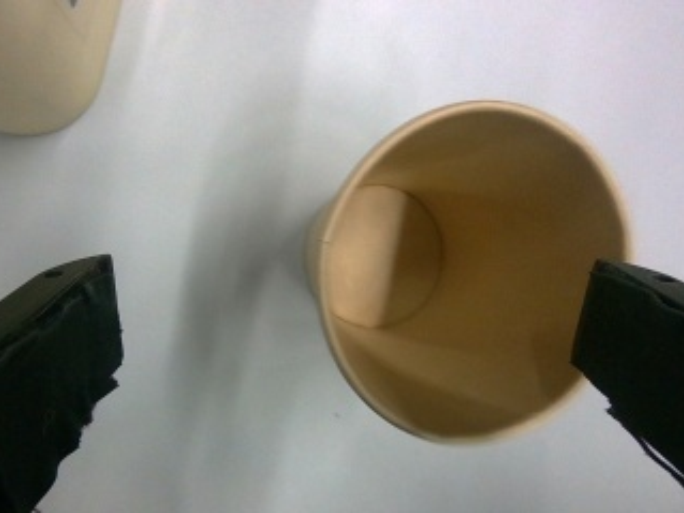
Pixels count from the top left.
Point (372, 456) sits 19 centimeters from the camera.
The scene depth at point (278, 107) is 17 centimeters.
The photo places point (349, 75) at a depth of 18 centimeters.
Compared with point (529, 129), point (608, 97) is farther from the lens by 9 centimeters.
